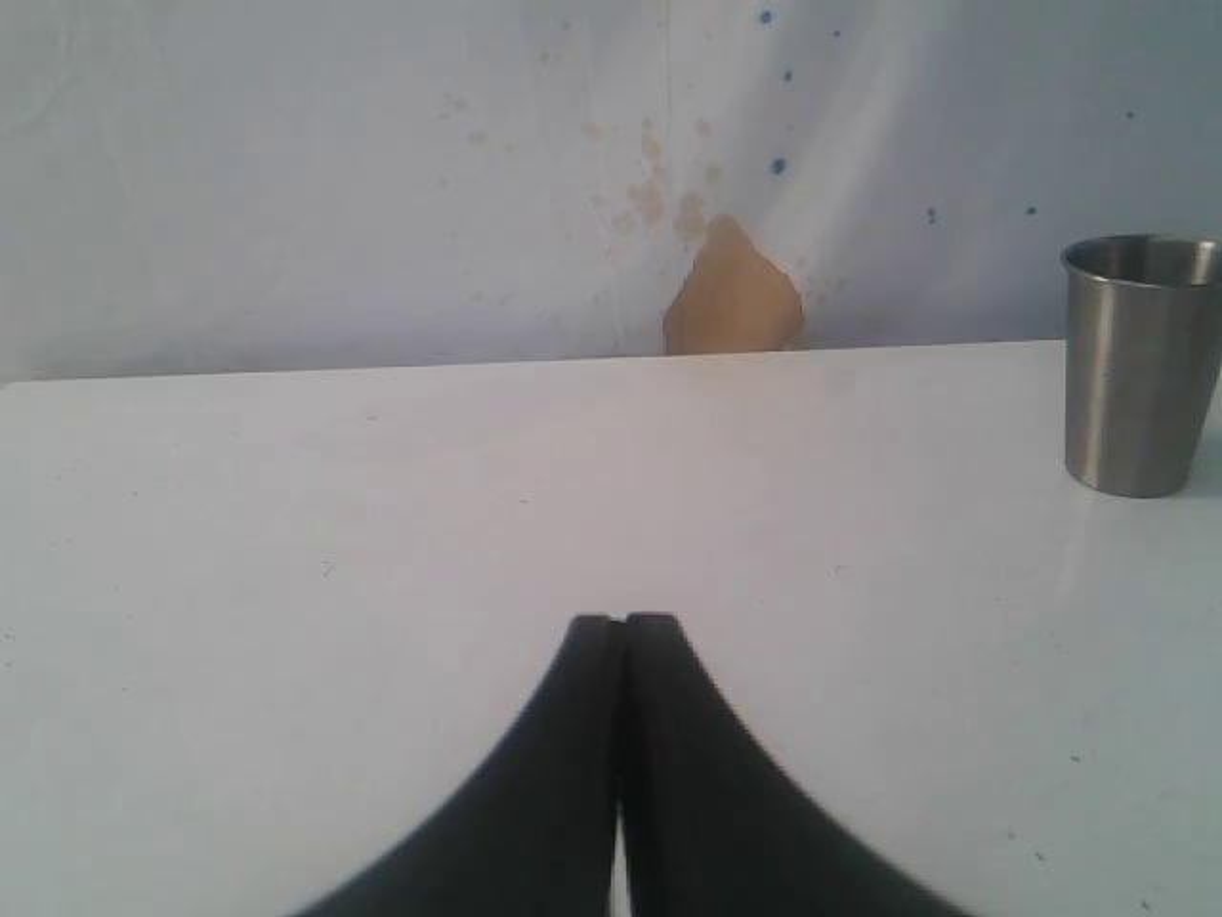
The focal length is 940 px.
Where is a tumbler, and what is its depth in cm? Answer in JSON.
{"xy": [1138, 362], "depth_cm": 46.4}
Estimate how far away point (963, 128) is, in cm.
68.4
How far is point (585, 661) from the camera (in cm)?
10.1
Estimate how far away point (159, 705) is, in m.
0.40
